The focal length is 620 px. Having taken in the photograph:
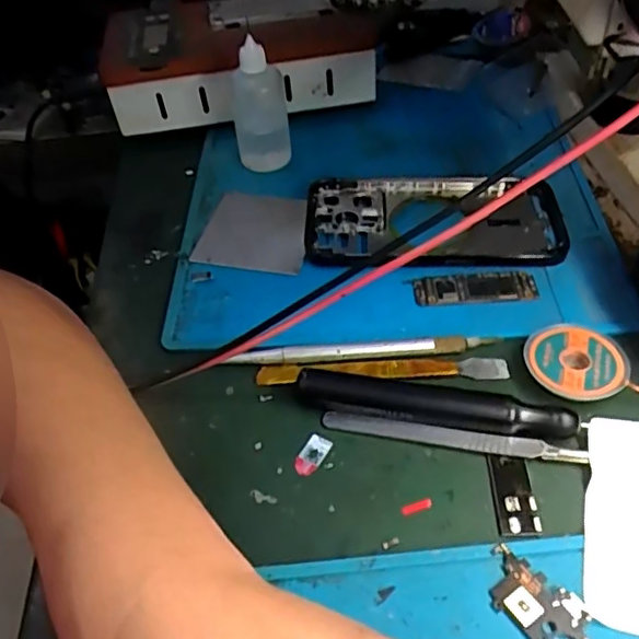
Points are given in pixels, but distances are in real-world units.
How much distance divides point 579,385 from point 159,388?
0.20 metres

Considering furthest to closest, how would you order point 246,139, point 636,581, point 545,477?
point 246,139, point 545,477, point 636,581

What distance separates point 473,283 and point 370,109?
190 mm

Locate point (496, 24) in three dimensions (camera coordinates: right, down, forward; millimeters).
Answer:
(143, -239, 505)

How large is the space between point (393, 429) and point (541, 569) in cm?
8.2

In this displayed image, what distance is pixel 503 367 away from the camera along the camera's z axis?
0.30 m

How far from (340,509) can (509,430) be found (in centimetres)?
8.1

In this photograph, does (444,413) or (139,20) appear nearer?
(444,413)

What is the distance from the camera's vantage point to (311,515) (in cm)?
25.9

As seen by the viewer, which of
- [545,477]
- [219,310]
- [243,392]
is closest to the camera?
[545,477]

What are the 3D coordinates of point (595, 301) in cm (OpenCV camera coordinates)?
(14.3, -0.9, 32.2)

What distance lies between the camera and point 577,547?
240 mm

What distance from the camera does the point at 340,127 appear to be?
1.461ft

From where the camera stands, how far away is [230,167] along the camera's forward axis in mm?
418

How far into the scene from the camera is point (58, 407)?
0.22m

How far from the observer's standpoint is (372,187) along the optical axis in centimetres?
38.4

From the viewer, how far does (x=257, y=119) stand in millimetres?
399

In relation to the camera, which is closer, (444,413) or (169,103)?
(444,413)

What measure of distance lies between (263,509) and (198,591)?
97mm

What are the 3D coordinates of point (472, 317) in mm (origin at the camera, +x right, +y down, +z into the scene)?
(79, -1, 322)

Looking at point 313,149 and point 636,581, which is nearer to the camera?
point 636,581

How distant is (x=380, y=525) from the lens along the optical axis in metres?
0.26

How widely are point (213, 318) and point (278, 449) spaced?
88 mm
